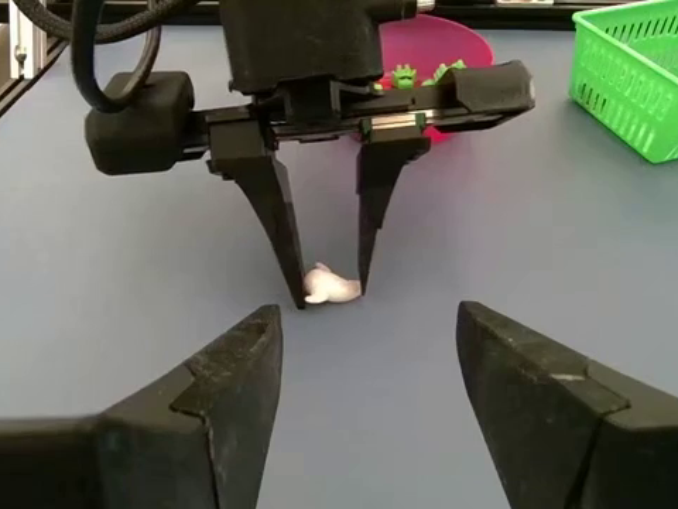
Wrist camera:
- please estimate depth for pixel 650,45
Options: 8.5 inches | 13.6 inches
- 13.6 inches
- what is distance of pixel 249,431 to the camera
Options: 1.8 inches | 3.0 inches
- 3.0 inches
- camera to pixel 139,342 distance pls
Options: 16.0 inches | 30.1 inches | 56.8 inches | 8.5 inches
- 8.5 inches
